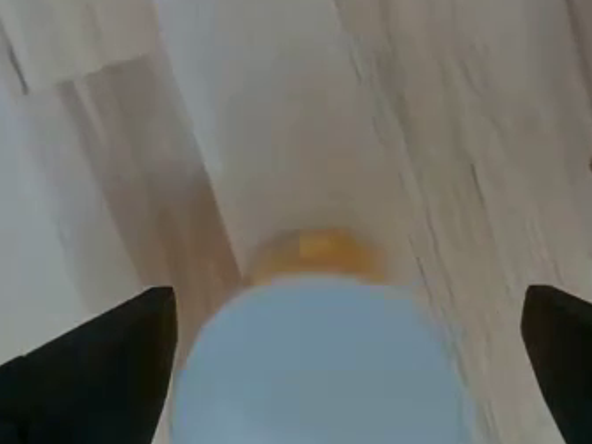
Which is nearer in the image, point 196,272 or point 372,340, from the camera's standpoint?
point 372,340

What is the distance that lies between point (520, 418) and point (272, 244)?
0.272 feet

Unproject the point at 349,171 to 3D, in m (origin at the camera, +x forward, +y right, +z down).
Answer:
(0.147, 0.014, -0.013)

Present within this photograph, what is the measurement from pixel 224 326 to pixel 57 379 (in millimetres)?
24

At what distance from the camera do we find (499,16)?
13.9 centimetres

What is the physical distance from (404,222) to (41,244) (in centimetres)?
9.6

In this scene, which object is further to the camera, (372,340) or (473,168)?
(473,168)

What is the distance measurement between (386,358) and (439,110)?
79 mm

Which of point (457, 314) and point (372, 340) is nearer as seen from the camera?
point (372, 340)

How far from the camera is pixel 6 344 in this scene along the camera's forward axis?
0.157 meters

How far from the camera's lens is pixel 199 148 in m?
0.147

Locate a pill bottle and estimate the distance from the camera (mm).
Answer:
(318, 402), 86 mm

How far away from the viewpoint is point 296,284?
8.4cm

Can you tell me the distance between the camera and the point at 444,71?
5.58 inches

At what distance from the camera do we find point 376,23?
5.54 inches

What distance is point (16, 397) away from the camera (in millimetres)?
65

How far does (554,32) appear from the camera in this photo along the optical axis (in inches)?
5.49

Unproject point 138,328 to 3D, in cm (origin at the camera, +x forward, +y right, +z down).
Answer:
(8.8, -2.4, 1.6)
